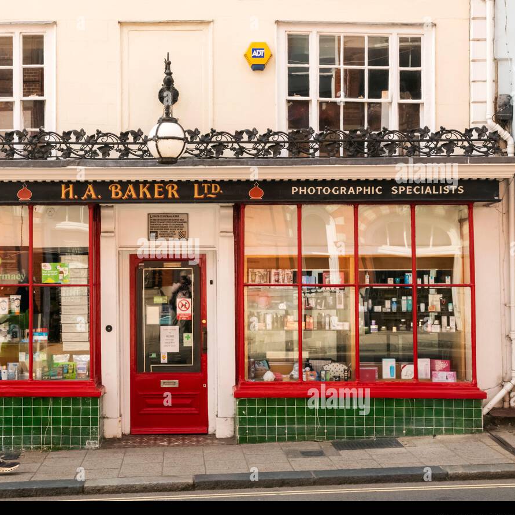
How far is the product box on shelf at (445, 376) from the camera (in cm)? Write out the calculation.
Edges: (431, 376), (456, 377)
Actual span ≈ 33.4 cm
Apparent span = √((456 - 431)² + (377 - 376)²) = 25 px
Focal length ≈ 670 px
Distance from the camera = focal length × actual span / apparent span = 670 × 33.4 / 25 = 895.1 cm
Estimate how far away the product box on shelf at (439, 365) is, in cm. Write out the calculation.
Edges: (430, 365), (450, 365)
Actual span ≈ 27.8 cm
Apparent span = 450 - 430 = 20 px
Distance from the camera = focal length × actual span / apparent span = 670 × 27.8 / 20 = 931.3 cm
